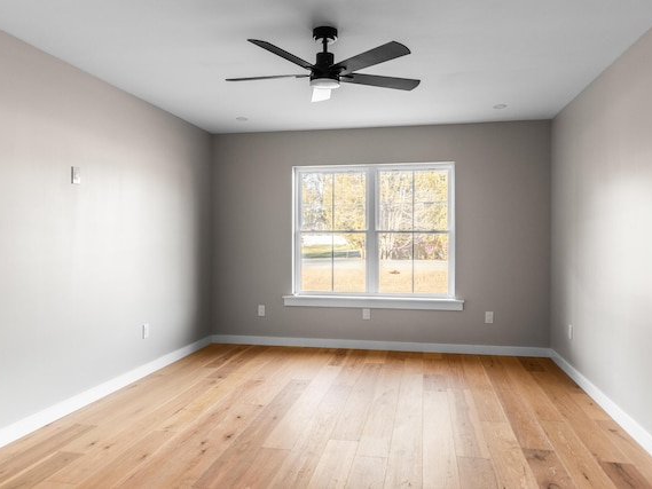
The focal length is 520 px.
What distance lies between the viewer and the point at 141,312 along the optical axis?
4.44 m

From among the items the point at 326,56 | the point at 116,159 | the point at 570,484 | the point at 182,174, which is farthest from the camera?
the point at 182,174

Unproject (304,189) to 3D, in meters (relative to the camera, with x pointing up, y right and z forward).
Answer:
(0.62, -0.25, 5.82)

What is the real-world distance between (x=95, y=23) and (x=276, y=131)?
2927 mm

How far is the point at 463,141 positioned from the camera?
211 inches

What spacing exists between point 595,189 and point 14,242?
3999 millimetres

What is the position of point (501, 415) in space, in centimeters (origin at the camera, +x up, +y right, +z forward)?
(-116, 119, 352)

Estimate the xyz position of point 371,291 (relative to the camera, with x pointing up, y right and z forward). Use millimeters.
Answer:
(-514, 499, 5649)

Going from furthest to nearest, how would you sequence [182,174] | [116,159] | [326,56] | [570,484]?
[182,174], [116,159], [326,56], [570,484]

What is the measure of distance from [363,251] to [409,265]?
52cm

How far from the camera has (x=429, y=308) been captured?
5.41 metres

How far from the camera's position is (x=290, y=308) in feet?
18.7

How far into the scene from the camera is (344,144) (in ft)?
18.4

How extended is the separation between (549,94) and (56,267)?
400 centimetres

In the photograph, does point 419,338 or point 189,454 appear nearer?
point 189,454

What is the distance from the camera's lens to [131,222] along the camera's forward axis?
4281 millimetres

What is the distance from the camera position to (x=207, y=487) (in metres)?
2.46

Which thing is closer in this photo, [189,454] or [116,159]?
[189,454]

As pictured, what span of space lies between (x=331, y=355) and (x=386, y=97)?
257cm

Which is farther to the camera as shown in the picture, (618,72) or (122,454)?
(618,72)

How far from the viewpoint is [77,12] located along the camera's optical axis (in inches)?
108

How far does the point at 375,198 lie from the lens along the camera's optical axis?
222 inches

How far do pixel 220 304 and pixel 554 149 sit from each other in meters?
3.88
